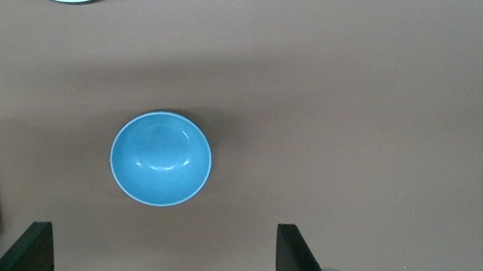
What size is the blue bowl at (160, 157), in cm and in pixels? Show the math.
Real span ≈ 13.5 cm
Opposite edges: (126, 193), (195, 124)
Span in pixels = √((195 - 126)² + (193 - 124)²) = 98 px
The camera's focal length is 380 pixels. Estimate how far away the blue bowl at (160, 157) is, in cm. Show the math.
Distance from the camera = focal length × real span / span in pixels = 380 × 13.5 / 98 = 52.3 cm
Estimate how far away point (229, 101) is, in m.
0.536
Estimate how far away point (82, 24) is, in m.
0.506
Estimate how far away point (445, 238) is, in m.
0.601
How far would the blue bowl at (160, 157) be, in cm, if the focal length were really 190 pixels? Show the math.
Distance from the camera = focal length × real span / span in pixels = 190 × 13.5 / 98 = 26.2 cm
